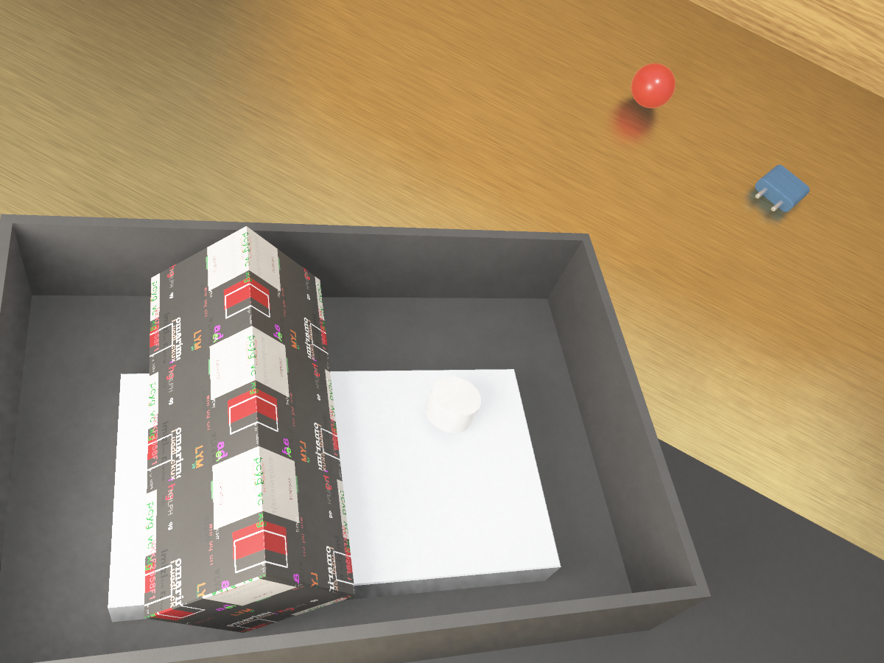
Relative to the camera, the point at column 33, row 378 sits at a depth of 49.8 cm.
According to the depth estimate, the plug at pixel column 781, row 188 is 77.5 cm from the camera.
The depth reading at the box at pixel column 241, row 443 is 40.6 cm.
